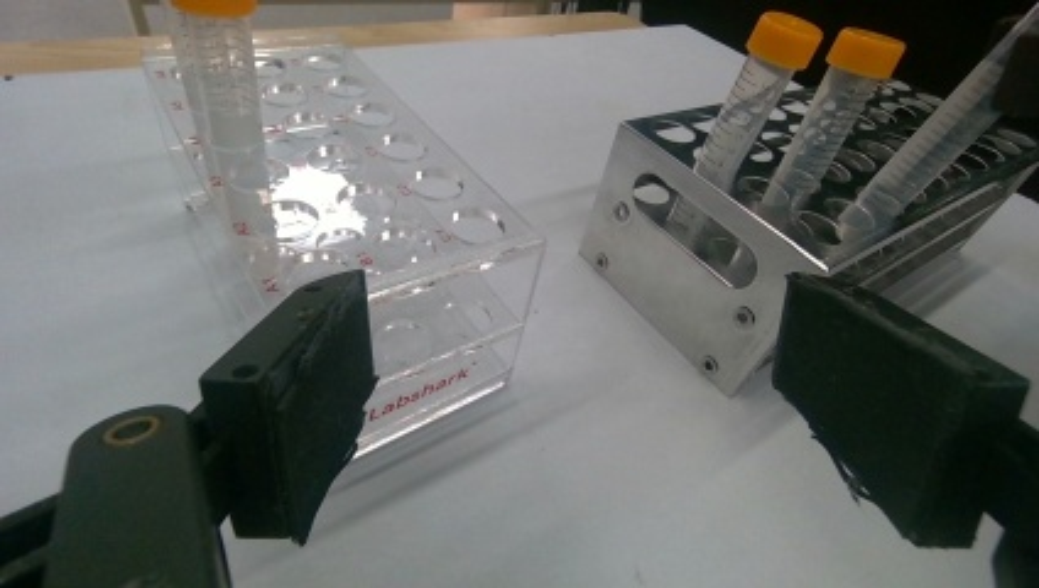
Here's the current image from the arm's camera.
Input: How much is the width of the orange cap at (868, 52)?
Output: 14 mm
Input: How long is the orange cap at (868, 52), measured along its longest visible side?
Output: 21 mm
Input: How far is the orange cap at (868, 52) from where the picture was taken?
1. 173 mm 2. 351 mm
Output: 1
